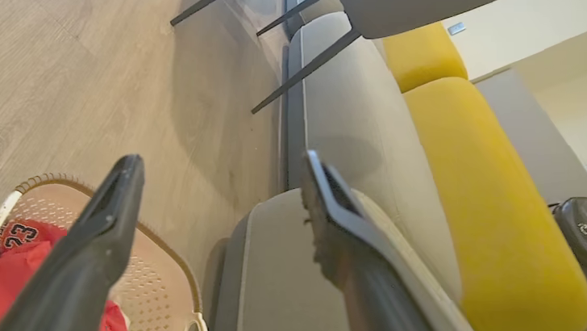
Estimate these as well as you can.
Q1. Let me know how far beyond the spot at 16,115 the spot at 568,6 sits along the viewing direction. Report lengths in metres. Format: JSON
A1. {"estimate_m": 2.01}

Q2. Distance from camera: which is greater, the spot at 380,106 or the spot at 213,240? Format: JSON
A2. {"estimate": "spot at 380,106"}

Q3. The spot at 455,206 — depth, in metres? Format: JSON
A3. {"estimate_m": 1.65}

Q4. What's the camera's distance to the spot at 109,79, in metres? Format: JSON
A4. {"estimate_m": 0.74}

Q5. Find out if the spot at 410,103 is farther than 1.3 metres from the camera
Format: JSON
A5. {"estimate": true}

